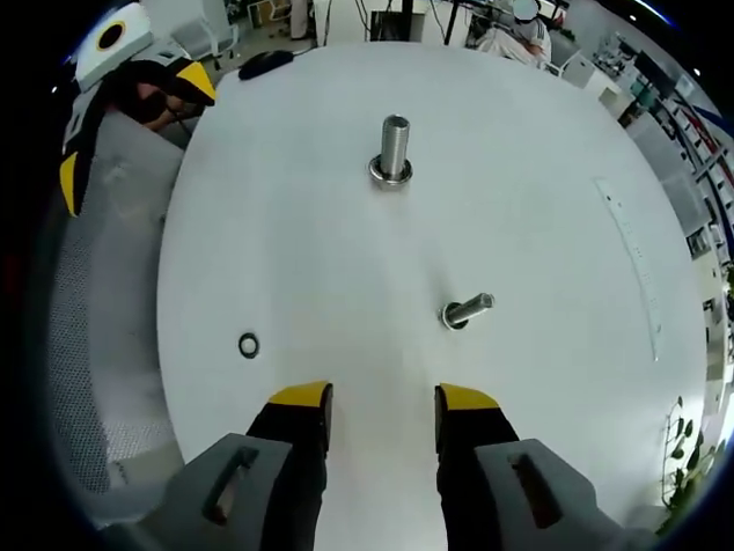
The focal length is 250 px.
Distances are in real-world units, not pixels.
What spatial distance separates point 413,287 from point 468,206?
0.297 ft

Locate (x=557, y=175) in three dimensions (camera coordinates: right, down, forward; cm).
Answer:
(23.3, -12.5, 21.6)

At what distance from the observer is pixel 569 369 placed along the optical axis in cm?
14.7

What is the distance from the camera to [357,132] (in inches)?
8.88

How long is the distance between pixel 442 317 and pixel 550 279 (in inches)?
4.44

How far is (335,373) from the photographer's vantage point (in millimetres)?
153

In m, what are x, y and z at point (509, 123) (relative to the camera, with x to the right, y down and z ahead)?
(0.192, -0.209, 0.245)

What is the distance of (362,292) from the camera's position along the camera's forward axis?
0.171 metres

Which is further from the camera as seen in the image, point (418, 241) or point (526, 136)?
point (526, 136)

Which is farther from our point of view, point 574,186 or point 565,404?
point 574,186

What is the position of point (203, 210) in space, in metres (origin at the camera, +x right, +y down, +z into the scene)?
(-0.163, -0.065, 0.199)

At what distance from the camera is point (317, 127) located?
0.230 m

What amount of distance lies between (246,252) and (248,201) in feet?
0.171

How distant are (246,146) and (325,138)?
0.094 m

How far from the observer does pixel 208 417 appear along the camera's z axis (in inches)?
5.49

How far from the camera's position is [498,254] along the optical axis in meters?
0.180

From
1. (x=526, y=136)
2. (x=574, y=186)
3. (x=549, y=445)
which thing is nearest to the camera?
(x=549, y=445)

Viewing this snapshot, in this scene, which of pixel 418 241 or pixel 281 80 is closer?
pixel 418 241

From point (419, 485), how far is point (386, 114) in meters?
0.354

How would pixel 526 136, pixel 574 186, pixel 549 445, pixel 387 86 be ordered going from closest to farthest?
pixel 549 445 → pixel 574 186 → pixel 526 136 → pixel 387 86

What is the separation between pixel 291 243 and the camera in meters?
0.184

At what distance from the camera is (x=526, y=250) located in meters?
0.182

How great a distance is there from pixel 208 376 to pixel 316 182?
7.32 inches
